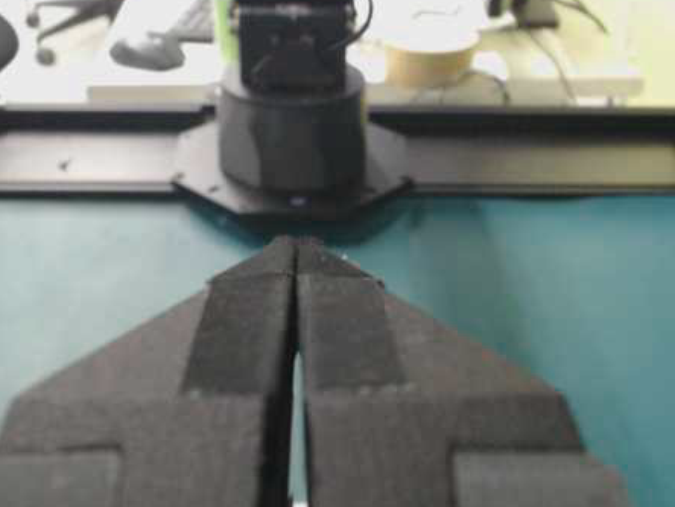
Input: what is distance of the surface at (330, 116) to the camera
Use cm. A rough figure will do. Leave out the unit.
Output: 66
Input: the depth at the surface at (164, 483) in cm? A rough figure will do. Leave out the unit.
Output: 8
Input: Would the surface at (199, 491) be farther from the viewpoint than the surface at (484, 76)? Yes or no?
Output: no
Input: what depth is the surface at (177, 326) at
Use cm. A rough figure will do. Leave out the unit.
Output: 11
